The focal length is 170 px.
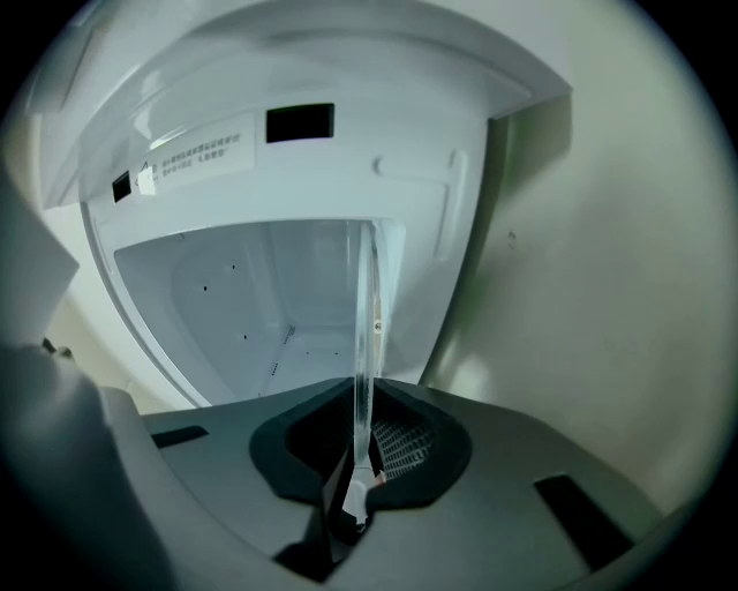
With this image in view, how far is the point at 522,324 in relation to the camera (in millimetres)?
78

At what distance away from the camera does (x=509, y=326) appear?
8.7 cm

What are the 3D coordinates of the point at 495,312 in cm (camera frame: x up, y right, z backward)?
(-1.2, 8.0, -9.7)

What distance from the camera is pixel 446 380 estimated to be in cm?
14.6

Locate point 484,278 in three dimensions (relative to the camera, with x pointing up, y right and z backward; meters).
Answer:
(0.010, 0.076, -0.103)

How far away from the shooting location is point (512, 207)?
0.07 m

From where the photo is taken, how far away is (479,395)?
115mm

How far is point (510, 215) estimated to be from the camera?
7.8 cm

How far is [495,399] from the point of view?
0.341 ft

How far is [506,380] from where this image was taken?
8.6cm

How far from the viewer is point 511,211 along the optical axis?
76 millimetres

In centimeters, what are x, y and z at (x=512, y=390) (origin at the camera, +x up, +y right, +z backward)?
(-6.0, 8.9, -8.2)
